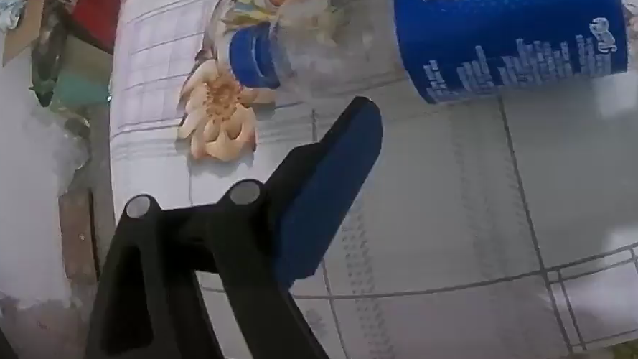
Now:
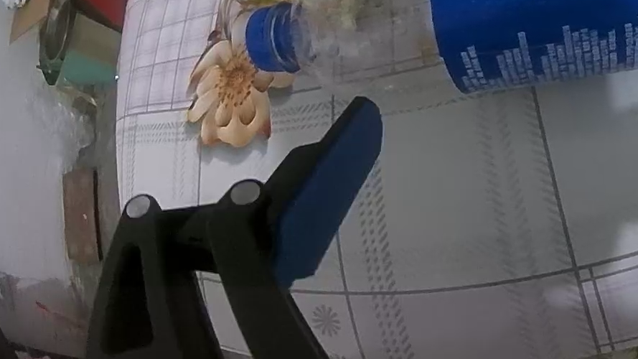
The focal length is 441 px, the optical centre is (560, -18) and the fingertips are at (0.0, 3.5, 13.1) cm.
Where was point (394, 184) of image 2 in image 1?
[373, 193]
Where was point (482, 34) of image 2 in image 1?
[444, 48]
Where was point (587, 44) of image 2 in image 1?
[541, 55]
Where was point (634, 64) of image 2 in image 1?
[590, 73]
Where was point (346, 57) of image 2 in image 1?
[322, 73]
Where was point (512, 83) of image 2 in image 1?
[476, 94]
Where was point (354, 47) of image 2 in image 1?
[329, 63]
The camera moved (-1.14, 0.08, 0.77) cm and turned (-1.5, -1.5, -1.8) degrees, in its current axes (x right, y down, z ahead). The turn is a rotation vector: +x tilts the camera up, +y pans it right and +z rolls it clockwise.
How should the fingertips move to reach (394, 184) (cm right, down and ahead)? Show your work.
Same point in image 1: (373, 193)
Lens distortion: too large to triangulate
Estimated depth ~ 16.1 cm
Right of the camera ~ -7.0 cm
Down from the camera ~ 8.5 cm
Offset = (right, down, depth) - fingertips = (-7.0, 8.5, 16.1) - (0.0, 3.5, 13.1) = (-7.0, 5.0, 3.0) cm
Between the fingers? no
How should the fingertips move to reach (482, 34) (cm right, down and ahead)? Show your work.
Same point in image 1: (444, 48)
Lens distortion: too large to triangulate
Estimated depth ~ 13.6 cm
Right of the camera = (x - centre x) * depth / focal length = (482 - 560) * 13.6 / 441 = -2.4 cm
Down from the camera = (y - centre y) * depth / focal length = (34 - (-18)) * 13.6 / 441 = 1.6 cm
Offset = (right, down, depth) - fingertips = (-2.4, 1.6, 13.6) - (0.0, 3.5, 13.1) = (-2.4, -1.9, 0.5) cm
Between the fingers? maybe
